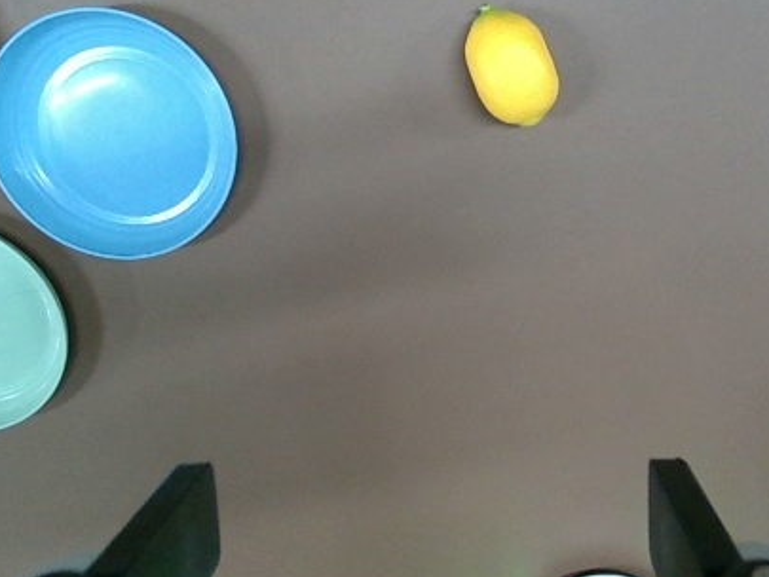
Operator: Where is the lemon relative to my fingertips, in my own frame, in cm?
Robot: right: 3.2 cm, up: 11.5 cm and forward: 34.9 cm
